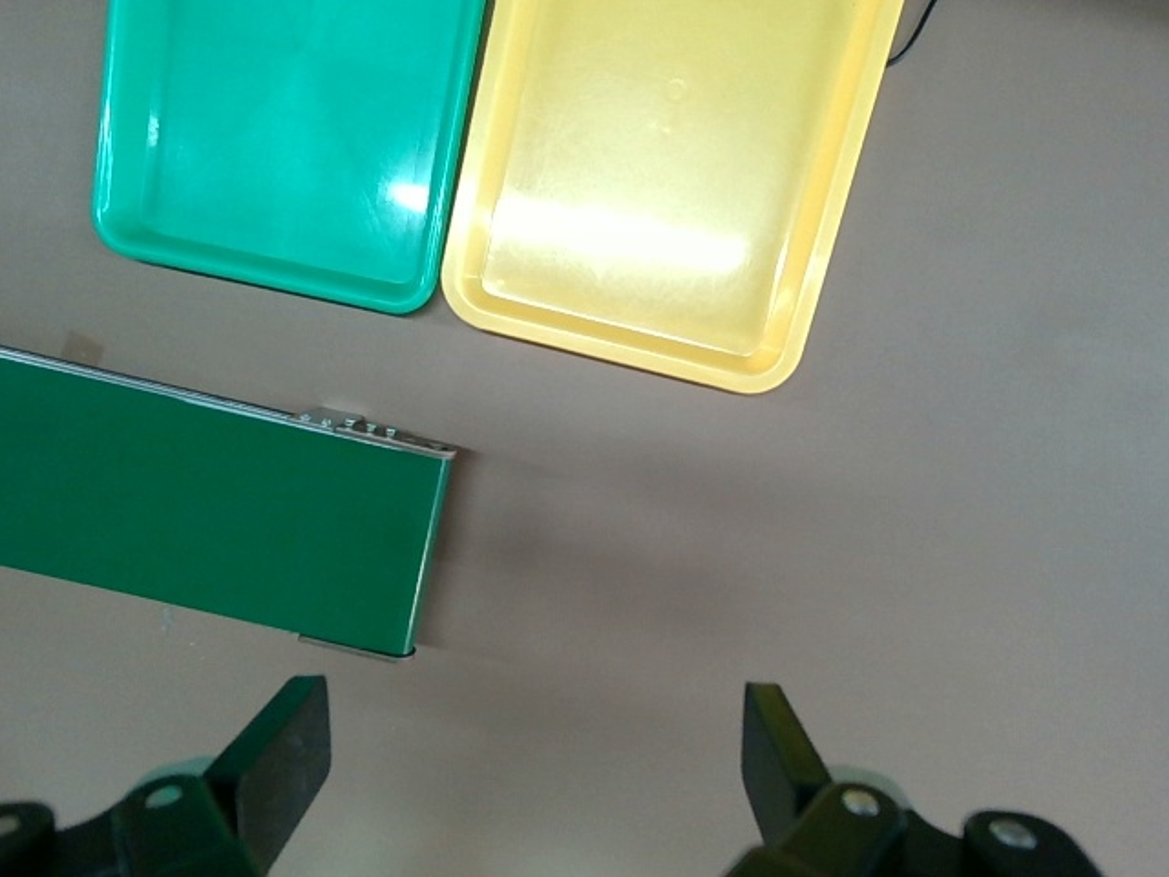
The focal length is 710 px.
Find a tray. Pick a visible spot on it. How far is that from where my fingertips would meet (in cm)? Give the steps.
Where the fingertips would meet: at (542, 699), depth ≈ 16.4 cm
Tray: at (663, 147), depth ≈ 51.0 cm
Ahead = object depth − fingertip depth = 51.0 − 16.4 = 34.6 cm
Right of the fingertips ≈ 6.5 cm
Down from the fingertips ≈ -27.3 cm
Total distance = √(ahead² + right² + down²) = √(34.6² + 6.5² + (-27.3)²) = 44.5 cm
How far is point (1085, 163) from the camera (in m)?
0.507
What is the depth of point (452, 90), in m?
0.490
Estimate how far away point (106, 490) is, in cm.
49.0
